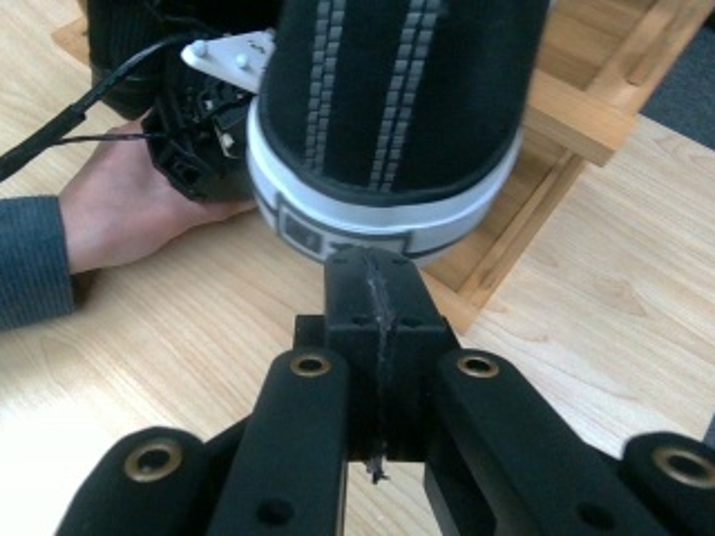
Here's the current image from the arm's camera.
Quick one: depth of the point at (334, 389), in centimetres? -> 6.9 cm
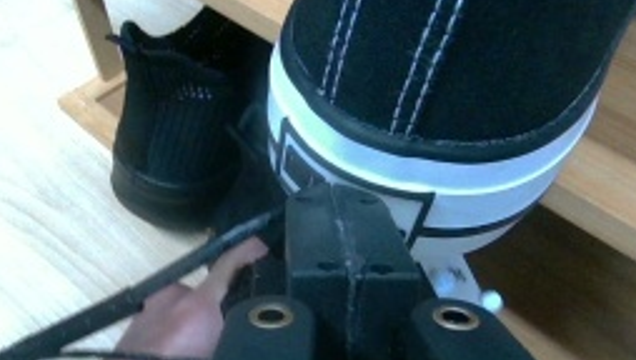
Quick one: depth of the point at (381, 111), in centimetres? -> 13.1 cm
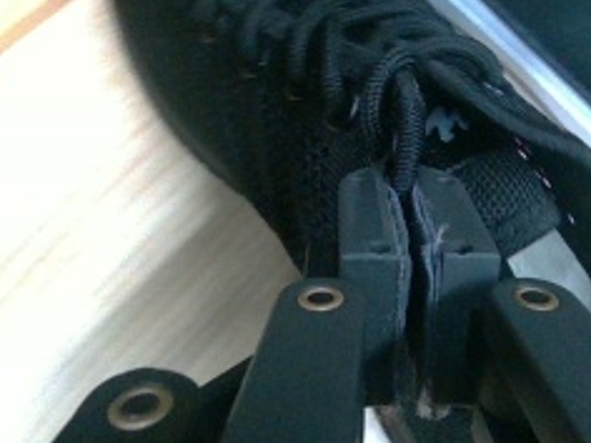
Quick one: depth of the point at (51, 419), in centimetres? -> 19.3 cm
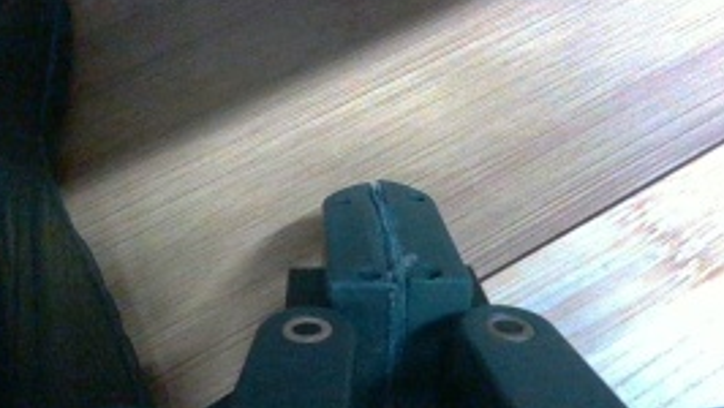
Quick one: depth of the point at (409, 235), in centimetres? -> 8.4 cm
